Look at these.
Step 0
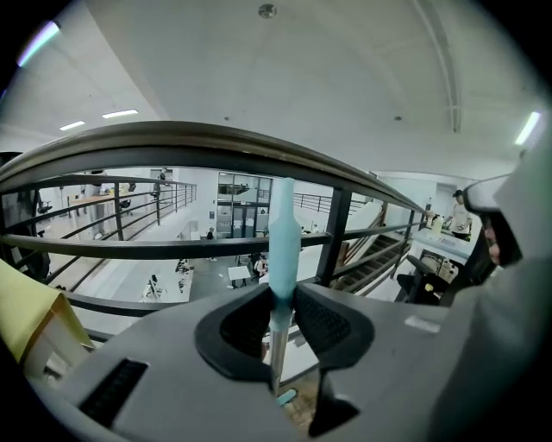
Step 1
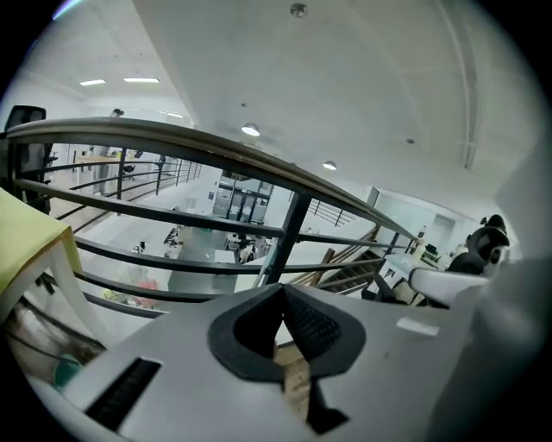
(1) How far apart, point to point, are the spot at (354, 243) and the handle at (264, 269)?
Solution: 60.1 cm
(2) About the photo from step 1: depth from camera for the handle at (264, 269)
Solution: 51.1 cm
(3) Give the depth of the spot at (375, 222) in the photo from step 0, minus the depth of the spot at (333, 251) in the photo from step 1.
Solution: 57.0 cm
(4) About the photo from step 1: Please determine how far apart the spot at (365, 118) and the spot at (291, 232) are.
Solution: 365.0 cm
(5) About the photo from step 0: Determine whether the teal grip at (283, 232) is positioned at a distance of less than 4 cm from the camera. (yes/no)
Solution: no
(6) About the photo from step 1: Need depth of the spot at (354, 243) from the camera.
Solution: 75.9 cm
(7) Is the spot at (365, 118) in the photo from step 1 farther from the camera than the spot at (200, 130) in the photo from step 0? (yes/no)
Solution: yes
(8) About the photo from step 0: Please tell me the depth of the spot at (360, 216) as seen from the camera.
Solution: 346.5 cm
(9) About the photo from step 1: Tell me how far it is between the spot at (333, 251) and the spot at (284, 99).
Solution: 434.1 cm
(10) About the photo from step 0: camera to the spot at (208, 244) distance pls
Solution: 24.9 cm
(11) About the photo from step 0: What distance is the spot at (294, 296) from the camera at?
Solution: 10.1 cm
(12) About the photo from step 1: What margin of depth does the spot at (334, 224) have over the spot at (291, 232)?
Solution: 518.4 cm
